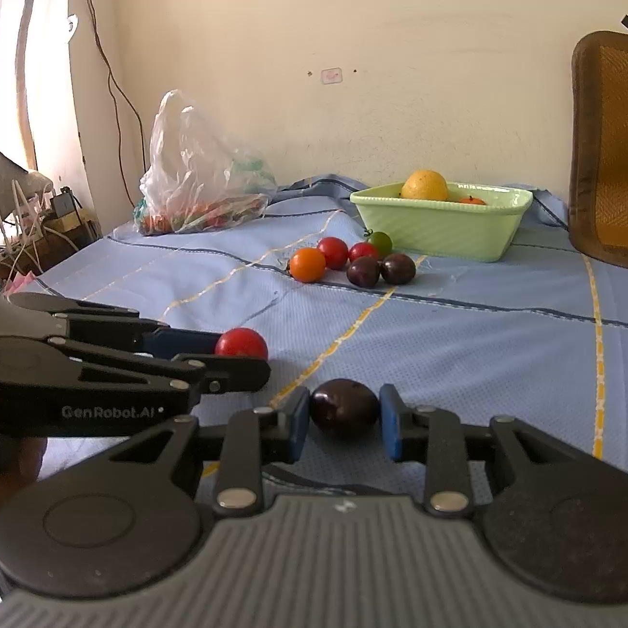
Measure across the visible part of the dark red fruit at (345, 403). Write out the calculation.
Actual size ~ 2.3 cm
Edges: (335, 436), (353, 381)
Apparent size = sqrt((353 - 335)**2 + (436 - 381)**2) = 58 px
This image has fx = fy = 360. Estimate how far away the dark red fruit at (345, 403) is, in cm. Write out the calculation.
Depth = focal length * actual size / apparent size = 360 * 2.3 / 58 = 14.3 cm
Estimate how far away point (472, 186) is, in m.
0.423
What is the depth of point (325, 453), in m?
0.146
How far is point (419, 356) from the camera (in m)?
0.200
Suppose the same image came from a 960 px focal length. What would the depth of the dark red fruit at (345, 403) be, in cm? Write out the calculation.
Depth = focal length * actual size / apparent size = 960 * 2.3 / 58 = 38.1 cm
